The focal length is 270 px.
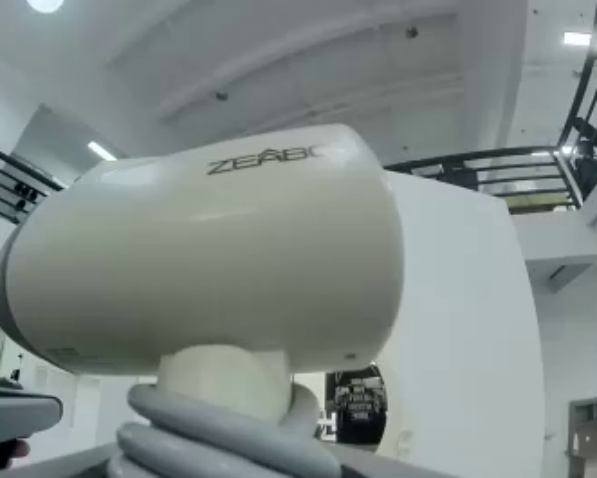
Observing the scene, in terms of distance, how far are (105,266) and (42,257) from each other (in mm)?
31

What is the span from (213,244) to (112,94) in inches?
210.40

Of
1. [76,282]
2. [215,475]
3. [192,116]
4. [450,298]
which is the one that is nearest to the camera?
[215,475]

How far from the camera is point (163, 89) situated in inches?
165.99

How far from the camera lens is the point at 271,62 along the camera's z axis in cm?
432.0

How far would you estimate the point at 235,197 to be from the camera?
7.9 cm

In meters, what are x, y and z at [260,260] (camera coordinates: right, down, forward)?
(-0.010, 0.006, 0.073)

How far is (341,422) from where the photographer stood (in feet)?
2.867

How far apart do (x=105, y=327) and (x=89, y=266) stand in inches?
0.84

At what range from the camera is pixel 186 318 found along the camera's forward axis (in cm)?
7.2

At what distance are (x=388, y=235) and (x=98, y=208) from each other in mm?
93

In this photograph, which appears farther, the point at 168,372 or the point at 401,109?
the point at 401,109

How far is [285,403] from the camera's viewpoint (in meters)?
0.075

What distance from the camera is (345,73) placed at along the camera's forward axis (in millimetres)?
4579

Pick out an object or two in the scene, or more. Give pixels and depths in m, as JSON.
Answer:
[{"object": "hair dryer", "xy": [201, 264], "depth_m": 0.072}]

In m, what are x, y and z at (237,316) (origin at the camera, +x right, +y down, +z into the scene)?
(-0.017, 0.022, 0.074)

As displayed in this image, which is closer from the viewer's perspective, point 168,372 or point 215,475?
point 215,475

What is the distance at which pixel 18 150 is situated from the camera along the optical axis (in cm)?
290.2
